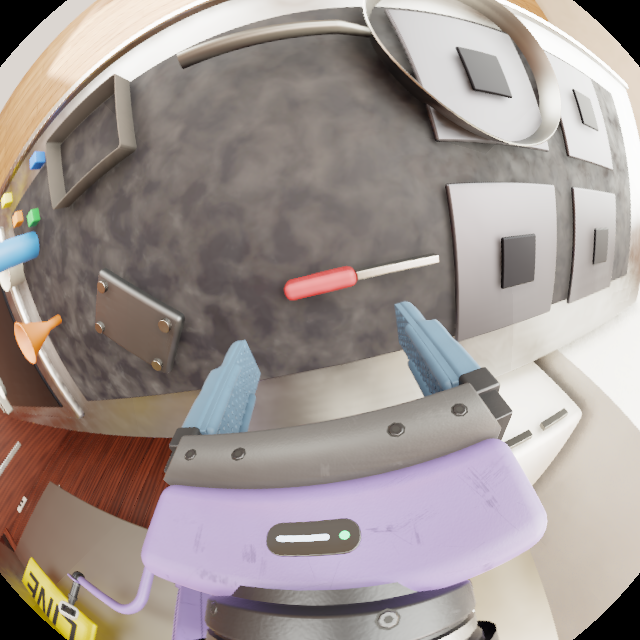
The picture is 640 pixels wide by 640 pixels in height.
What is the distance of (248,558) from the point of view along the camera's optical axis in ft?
0.102

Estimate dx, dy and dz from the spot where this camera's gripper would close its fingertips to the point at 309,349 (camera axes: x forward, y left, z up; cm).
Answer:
(16.1, 1.5, -2.4)

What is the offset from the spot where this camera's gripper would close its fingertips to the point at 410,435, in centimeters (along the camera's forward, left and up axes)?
(-10.0, -2.0, -1.5)

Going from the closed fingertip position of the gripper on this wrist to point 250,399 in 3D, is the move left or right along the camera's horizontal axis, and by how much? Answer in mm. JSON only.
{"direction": "left", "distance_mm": 42}

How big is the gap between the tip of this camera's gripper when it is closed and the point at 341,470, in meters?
0.106

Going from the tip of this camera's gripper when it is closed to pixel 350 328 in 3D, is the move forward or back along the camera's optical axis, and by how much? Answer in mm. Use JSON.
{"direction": "forward", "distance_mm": 149}

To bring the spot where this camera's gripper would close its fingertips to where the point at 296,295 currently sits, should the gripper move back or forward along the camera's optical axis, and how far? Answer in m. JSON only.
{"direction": "forward", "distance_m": 0.109}

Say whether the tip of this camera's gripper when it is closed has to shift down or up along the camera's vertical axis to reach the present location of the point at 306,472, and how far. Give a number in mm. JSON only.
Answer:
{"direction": "down", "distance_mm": 23}

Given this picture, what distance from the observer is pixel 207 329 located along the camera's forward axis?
0.299 metres

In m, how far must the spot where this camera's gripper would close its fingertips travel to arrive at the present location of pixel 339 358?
0.173

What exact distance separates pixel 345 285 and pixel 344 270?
0.63 inches

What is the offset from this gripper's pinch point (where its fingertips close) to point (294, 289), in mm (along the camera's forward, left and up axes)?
(106, 29, 46)

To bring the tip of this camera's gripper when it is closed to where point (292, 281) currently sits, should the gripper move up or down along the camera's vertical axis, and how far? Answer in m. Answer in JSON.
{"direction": "up", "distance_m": 0.056}

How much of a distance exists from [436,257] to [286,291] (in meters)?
0.173

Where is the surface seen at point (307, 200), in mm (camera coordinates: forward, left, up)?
(237, 13, 125)

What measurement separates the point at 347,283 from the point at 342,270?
0.015 meters

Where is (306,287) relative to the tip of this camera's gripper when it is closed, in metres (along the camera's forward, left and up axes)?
(0.105, 0.016, 0.048)

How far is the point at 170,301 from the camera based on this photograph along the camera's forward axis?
11.03 inches

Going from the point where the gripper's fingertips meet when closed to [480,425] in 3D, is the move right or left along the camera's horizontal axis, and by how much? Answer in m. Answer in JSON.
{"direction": "right", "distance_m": 0.037}

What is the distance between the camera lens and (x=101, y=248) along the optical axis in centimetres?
24.1
